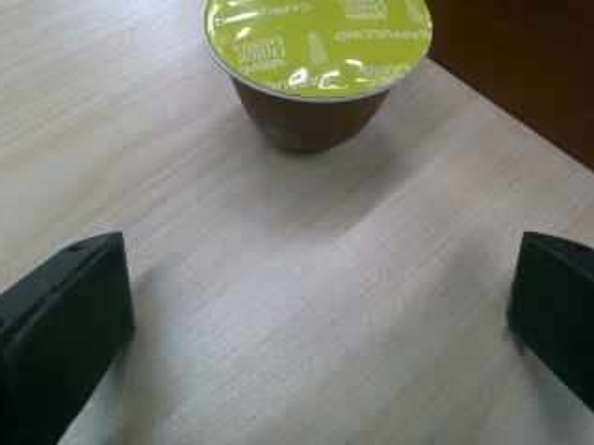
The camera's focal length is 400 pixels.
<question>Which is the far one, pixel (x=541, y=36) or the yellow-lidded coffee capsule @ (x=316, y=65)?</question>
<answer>Pixel (x=541, y=36).</answer>
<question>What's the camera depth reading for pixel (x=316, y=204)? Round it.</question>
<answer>12 centimeters.</answer>
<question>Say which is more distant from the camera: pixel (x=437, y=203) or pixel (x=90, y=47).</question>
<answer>Pixel (x=90, y=47).</answer>
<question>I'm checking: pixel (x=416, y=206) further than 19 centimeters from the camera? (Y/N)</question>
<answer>N.</answer>
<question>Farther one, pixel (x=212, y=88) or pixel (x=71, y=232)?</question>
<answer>Pixel (x=212, y=88).</answer>
